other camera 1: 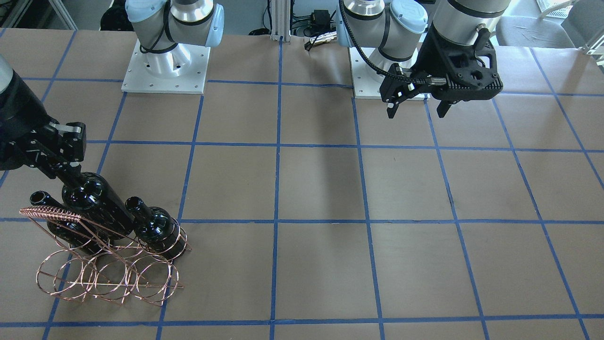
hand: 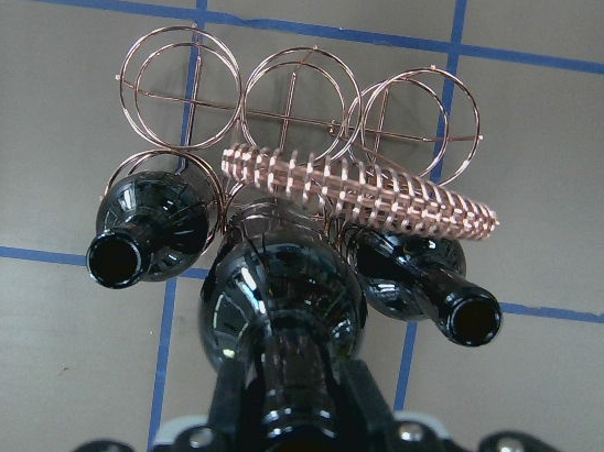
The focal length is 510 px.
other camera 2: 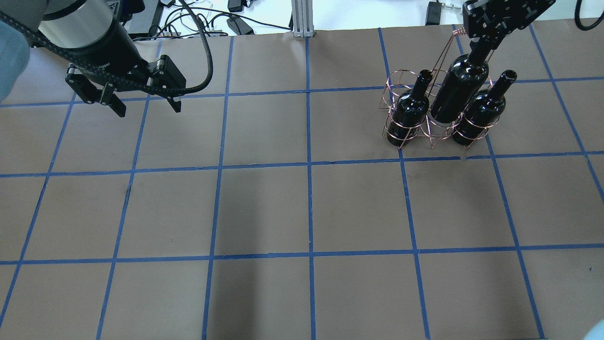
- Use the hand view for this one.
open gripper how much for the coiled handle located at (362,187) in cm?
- 1.8 centimeters
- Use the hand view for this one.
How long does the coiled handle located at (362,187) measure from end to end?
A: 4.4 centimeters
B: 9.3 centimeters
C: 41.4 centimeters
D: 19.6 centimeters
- B: 9.3 centimeters
